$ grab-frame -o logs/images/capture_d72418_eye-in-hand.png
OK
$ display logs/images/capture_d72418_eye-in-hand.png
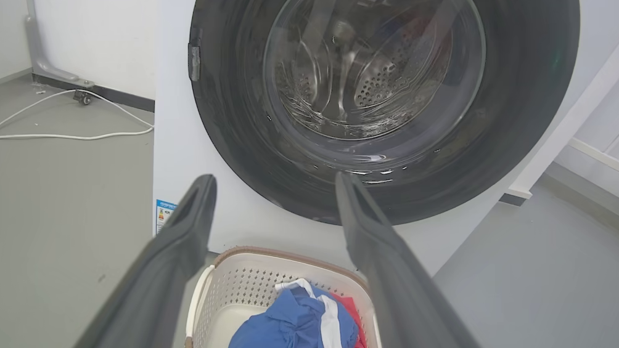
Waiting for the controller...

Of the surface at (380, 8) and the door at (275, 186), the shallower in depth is the surface at (380, 8).
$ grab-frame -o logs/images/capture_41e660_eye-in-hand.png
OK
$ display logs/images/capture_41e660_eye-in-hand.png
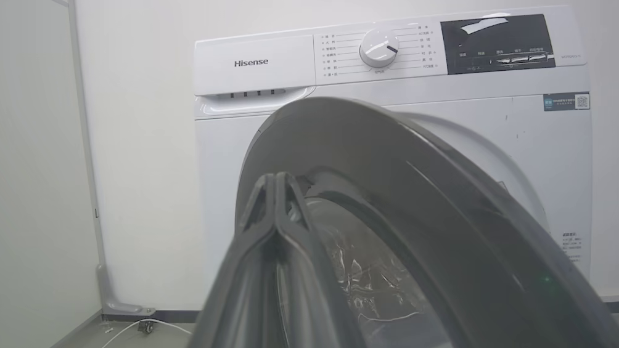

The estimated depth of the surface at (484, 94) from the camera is 455 millimetres.
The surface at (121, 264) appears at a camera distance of 1172 millimetres.
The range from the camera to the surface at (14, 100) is 819 millimetres.
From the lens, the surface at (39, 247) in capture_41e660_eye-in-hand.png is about 898 millimetres away.
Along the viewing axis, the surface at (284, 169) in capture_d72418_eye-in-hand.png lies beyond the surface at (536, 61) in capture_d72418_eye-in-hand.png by 115 millimetres.
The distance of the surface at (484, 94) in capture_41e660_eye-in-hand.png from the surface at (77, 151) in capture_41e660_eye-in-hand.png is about 1272 millimetres.
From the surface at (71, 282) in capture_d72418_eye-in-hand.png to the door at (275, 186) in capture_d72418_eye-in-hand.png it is 445 millimetres.
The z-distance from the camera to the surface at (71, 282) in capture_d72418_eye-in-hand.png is 549 millimetres.
